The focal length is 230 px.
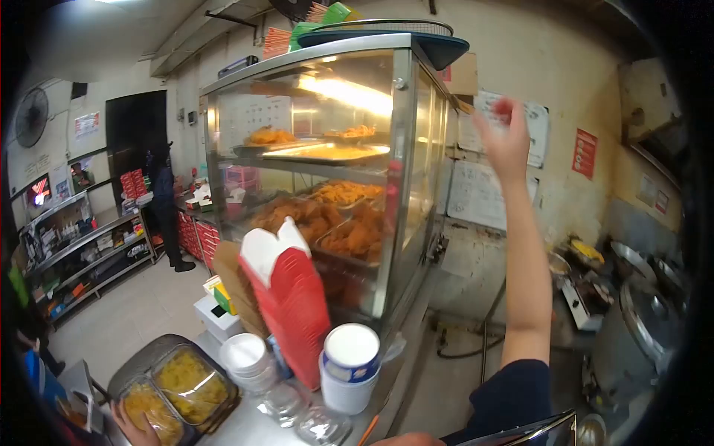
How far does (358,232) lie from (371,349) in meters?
0.257

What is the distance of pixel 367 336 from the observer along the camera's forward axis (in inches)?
16.35

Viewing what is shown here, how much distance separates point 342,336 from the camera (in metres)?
0.410

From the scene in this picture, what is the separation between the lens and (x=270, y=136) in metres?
0.593

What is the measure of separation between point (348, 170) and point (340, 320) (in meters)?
0.408

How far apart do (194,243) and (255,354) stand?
6.611 ft

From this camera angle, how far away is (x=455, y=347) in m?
1.410

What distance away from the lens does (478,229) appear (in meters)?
1.363

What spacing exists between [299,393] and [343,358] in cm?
28.4

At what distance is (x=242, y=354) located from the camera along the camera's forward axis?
0.501m

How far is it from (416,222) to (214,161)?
625 millimetres

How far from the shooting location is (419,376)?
124.3 centimetres

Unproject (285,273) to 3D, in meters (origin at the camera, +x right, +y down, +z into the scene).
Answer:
(-0.095, 0.073, 0.335)

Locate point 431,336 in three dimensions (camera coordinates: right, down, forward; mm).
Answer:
(630, 851, 1518)

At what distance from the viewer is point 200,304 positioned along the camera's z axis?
64.6cm

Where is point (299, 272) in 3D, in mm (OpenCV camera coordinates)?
(-78, 77, 356)

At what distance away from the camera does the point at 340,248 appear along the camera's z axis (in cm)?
53.0
